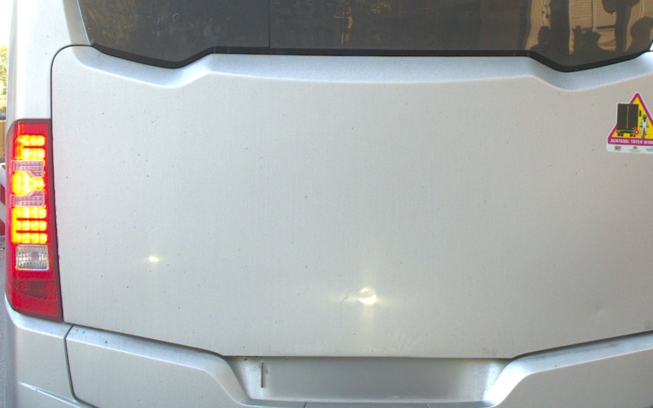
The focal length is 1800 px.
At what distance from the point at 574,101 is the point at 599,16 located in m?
0.31

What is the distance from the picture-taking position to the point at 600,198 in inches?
241

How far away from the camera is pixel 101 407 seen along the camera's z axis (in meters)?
6.09

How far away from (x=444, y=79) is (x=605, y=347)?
1.05 m

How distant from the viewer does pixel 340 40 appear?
6.05 meters

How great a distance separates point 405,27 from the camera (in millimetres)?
6069

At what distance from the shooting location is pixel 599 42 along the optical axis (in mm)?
6129

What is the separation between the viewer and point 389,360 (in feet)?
20.0

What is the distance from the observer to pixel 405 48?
6.14 meters

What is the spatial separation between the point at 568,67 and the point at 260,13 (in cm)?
105

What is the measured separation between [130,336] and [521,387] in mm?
1333

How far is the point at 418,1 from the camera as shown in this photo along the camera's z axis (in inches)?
239

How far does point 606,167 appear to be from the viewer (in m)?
6.08

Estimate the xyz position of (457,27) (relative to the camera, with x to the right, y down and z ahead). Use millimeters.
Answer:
(442, -589, 6064)

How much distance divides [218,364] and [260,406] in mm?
215

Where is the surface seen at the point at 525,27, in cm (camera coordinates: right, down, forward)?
(67, -59, 609)

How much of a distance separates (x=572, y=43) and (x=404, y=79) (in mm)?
593

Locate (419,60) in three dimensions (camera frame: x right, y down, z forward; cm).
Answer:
(32, -48, 612)
